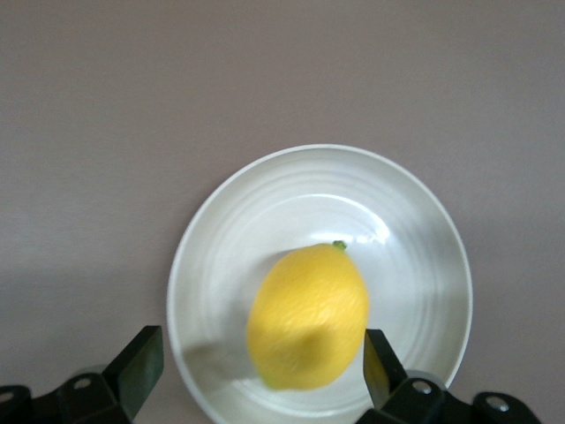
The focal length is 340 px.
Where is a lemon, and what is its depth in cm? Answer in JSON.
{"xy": [306, 322], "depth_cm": 17.0}
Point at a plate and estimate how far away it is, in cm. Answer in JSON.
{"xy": [303, 196], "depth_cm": 23.5}
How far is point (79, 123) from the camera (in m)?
0.224
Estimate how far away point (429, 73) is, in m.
0.275
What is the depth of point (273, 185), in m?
0.227
